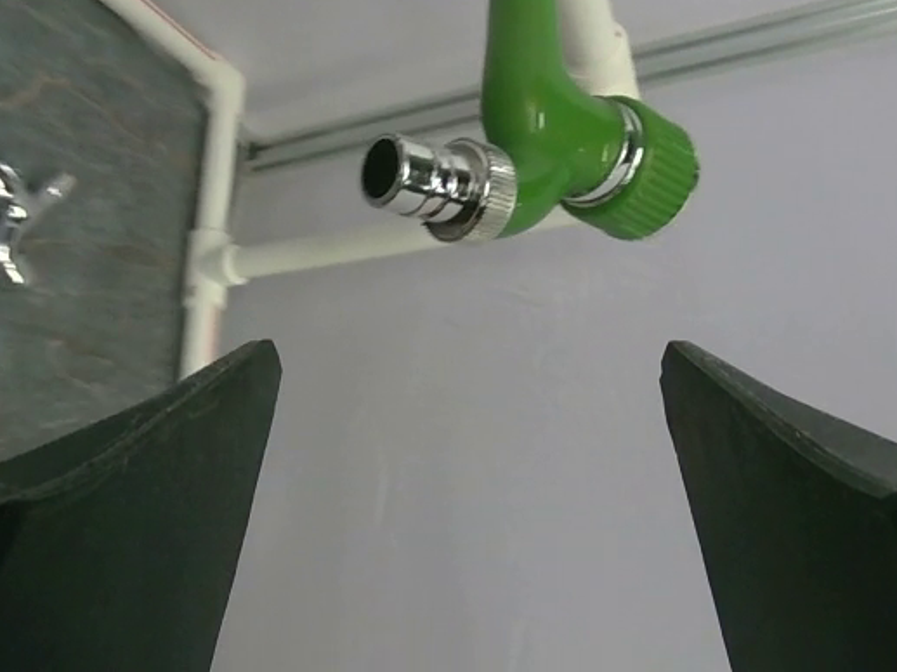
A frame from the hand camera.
**Question:** By how much, and which way, is the small silvery faucet located at (7, 212) off to the side of the gripper in centimetres? Answer in JSON. Count right as positive.
**Answer:** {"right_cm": -28.7}

**Question:** how much further does the gripper need to advance to be level with the small silvery faucet located at (7, 212)
Use centimetres. Answer in JSON.
**Answer:** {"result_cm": 21.2}

